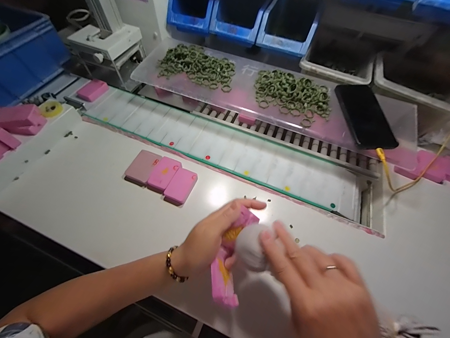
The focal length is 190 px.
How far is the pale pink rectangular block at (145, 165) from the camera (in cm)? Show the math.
Opposite edges: (151, 152), (133, 182)
True size across the view ~ 7.9 cm
Apparent size = sqrt((151 - 133)**2 + (182 - 152)**2) = 35 px
Depth = focal length * true size / apparent size = 190 * 7.9 / 35 = 42.9 cm
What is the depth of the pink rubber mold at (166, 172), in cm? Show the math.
Opposite edges: (173, 159), (150, 189)
True size across the view ~ 8.2 cm
Apparent size = sqrt((173 - 150)**2 + (189 - 159)**2) = 38 px
Depth = focal length * true size / apparent size = 190 * 8.2 / 38 = 41.0 cm
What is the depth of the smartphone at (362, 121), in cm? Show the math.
Opposite edges: (347, 84), (379, 148)
True size across the view ~ 14.5 cm
Apparent size = sqrt((379 - 347)**2 + (148 - 84)**2) = 72 px
Depth = focal length * true size / apparent size = 190 * 14.5 / 72 = 38.3 cm
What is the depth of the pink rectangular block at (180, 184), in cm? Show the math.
Opposite edges: (189, 170), (170, 202)
True size across the view ~ 7.9 cm
Apparent size = sqrt((189 - 170)**2 + (202 - 170)**2) = 37 px
Depth = focal length * true size / apparent size = 190 * 7.9 / 37 = 40.6 cm
